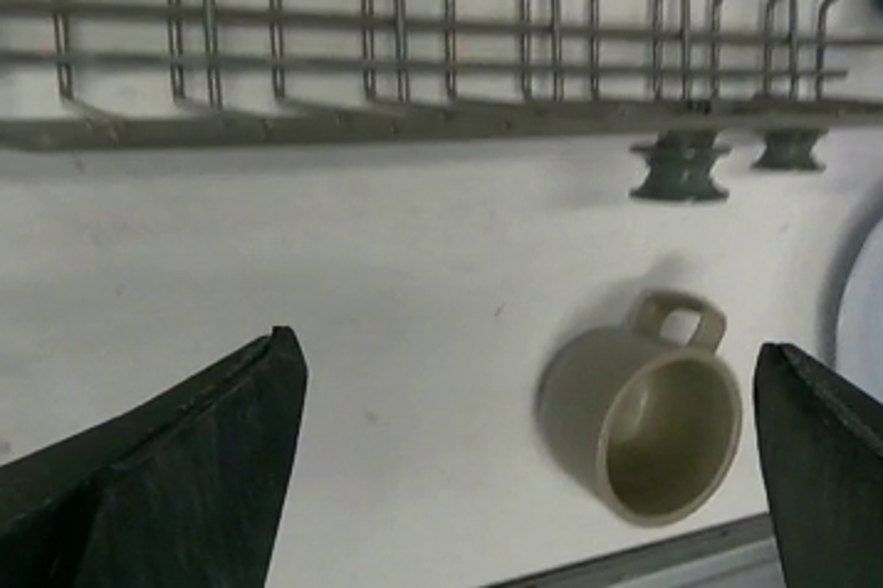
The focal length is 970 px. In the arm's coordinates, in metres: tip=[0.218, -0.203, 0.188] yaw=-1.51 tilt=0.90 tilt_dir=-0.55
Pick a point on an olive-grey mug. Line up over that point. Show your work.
Olive-grey mug: pixel (681, 411)
Going straight down, the gripper lands at: (208, 211)
Offset right in the image: about 0.168 m
Offset up in the image: about -0.089 m
Image right, in the arm's axes = (cos(yaw), sin(yaw)) = (cos(-1.51), sin(-1.51)) = (0.061, -0.998)
Image up, in the arm's axes = (-sin(yaw), cos(yaw)) = (0.998, 0.061)
Move = offset right * image right + offset up * image up = 0.168 * (0.061, -0.998) + (-0.089) * (0.998, 0.061) = (-0.079, -0.173) m
Target = tip + move = (0.218, -0.203) + (-0.079, -0.173) = (0.139, -0.376) m
Distance to move = sqrt((-0.079)^2 + (-0.173)^2) = 0.190 m
Lined up before moving (within 0.02 m)? 0.190 >= 0.02, so no
